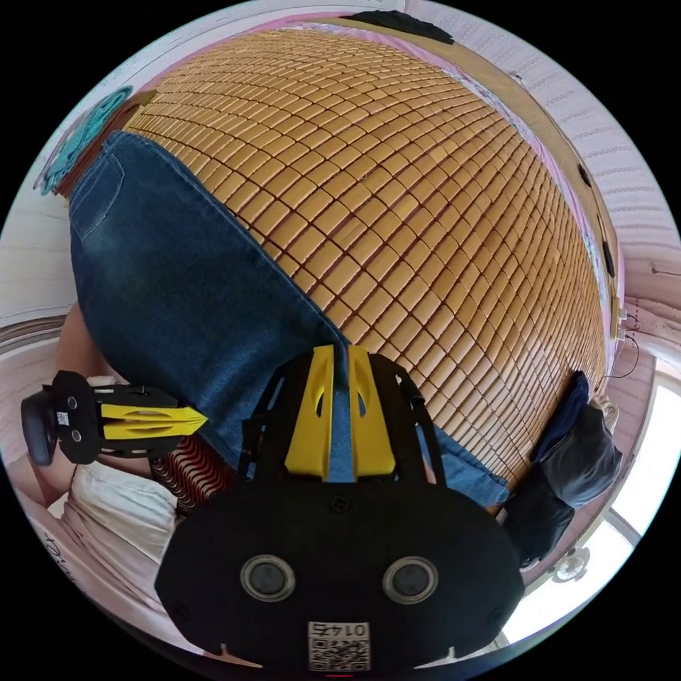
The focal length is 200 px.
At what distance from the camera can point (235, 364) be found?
0.242m

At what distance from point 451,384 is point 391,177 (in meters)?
0.348

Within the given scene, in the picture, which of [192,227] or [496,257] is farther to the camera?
[496,257]

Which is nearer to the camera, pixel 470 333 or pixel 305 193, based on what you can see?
pixel 305 193

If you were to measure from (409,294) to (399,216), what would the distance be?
0.395ft

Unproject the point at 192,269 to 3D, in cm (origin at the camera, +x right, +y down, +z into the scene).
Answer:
(-19.7, -10.1, 20.6)

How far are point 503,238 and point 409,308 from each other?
10.54 inches

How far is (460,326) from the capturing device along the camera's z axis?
28.8 cm

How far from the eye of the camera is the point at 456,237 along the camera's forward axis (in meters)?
0.268

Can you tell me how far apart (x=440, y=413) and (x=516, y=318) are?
0.808 feet

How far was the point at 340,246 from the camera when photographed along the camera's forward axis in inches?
9.74

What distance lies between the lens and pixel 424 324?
0.919 ft

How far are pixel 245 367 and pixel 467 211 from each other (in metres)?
0.439

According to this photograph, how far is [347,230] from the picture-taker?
0.244 metres

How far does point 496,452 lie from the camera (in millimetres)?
354

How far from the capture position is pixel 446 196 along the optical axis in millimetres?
254

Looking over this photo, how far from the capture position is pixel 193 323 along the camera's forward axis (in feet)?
0.723

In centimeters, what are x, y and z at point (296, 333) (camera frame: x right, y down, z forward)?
(-5.8, -1.8, 24.7)

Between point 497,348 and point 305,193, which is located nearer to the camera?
point 305,193

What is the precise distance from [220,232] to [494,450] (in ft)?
2.197

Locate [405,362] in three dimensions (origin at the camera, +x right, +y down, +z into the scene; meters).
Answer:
(0.093, 0.022, 0.286)
